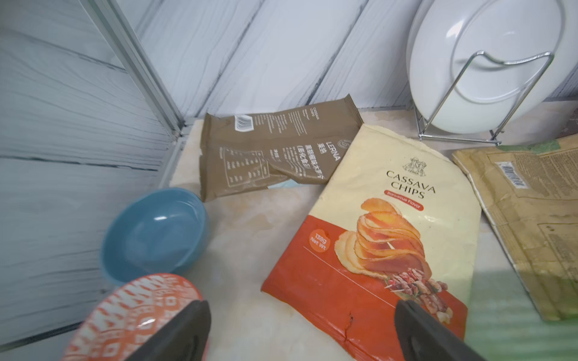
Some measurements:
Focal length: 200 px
fingertips → the cassava bag at (391, 219) - 18.6 centimeters
